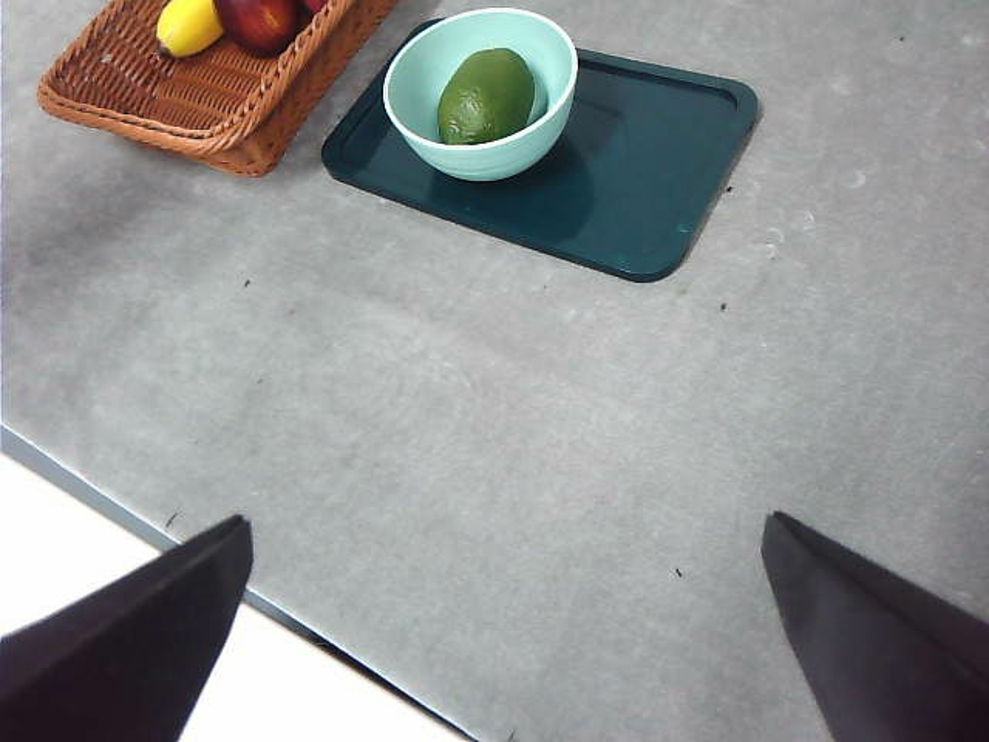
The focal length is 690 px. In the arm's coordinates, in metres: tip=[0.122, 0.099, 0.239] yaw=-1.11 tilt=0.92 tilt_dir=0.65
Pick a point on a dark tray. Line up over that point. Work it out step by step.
Dark tray: at (649, 169)
Where the gripper would land: (622, 683)
Error right in the picture: about 0.040 m
Error up in the picture: about 0.299 m
Picture right, in the arm's axes = (cos(yaw), sin(yaw)) = (cos(-1.11), sin(-1.11)) = (0.445, -0.896)
Picture up, in the arm's axes = (-sin(yaw), cos(yaw)) = (0.896, 0.445)
Move = error right * picture right + error up * picture up = 0.040 * (0.445, -0.896) + 0.299 * (0.896, 0.445) = (0.286, 0.097) m
New position = tip + move = (0.122, 0.099) + (0.286, 0.097) = (0.408, 0.196) m
Distance to move = sqrt(0.286^2 + 0.097^2) = 0.302 m
Already lined up (within 0.02 m)? 0.302 >= 0.02, so no
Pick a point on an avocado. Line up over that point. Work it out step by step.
Avocado: at (484, 95)
Where the gripper would land: (622, 683)
Error right in the picture: about -0.053 m
Error up in the picture: about 0.316 m
Picture right, in the arm's axes = (cos(yaw), sin(yaw)) = (cos(-1.11), sin(-1.11)) = (0.445, -0.896)
Picture up, in the arm's axes = (-sin(yaw), cos(yaw)) = (0.896, 0.445)
Move = error right * picture right + error up * picture up = -0.053 * (0.445, -0.896) + 0.316 * (0.896, 0.445) = (0.260, 0.188) m
New position = tip + move = (0.122, 0.099) + (0.260, 0.188) = (0.382, 0.287) m
Distance to move = sqrt(0.260^2 + 0.188^2) = 0.321 m
Already lined up (within 0.02 m)? 0.321 >= 0.02, so no
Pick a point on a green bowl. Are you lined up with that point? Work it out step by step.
Green bowl: at (448, 146)
Where the gripper would land: (622, 683)
Error right in the picture: about -0.072 m
Error up in the picture: about 0.277 m
Picture right, in the arm's axes = (cos(yaw), sin(yaw)) = (cos(-1.11), sin(-1.11)) = (0.445, -0.896)
Picture up, in the arm's axes = (-sin(yaw), cos(yaw)) = (0.896, 0.445)
Move = error right * picture right + error up * picture up = -0.072 * (0.445, -0.896) + 0.277 * (0.896, 0.445) = (0.216, 0.188) m
New position = tip + move = (0.122, 0.099) + (0.216, 0.188) = (0.338, 0.287) m
Distance to move = sqrt(0.216^2 + 0.188^2) = 0.286 m
Lined up (within 0.02 m)? 0.286 >= 0.02, so no
